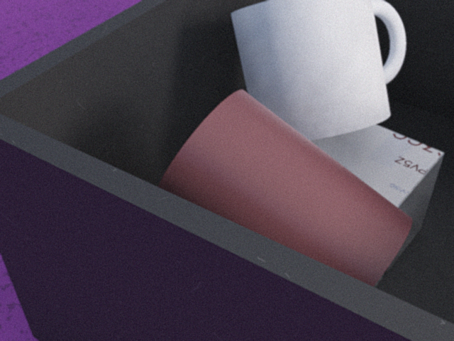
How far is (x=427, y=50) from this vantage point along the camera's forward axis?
50.2 centimetres

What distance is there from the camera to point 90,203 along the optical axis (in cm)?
22.0

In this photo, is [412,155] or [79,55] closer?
[79,55]

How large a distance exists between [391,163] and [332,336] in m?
0.21

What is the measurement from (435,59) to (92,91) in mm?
327

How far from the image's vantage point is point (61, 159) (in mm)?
222

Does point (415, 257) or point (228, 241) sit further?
point (415, 257)

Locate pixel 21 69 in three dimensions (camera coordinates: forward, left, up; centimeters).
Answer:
(27.3, 9.8, 4.8)

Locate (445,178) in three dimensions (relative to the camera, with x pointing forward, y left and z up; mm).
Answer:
(464, -177, -7)

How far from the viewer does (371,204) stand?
0.25 meters

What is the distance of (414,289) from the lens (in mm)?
380

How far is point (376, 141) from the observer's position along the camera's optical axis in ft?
1.26

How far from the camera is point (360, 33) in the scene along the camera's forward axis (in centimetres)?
31.7

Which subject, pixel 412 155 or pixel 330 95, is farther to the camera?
pixel 412 155

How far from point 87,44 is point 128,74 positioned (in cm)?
3.9

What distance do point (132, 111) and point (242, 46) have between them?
0.08m

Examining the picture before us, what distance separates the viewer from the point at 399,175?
1.170 feet
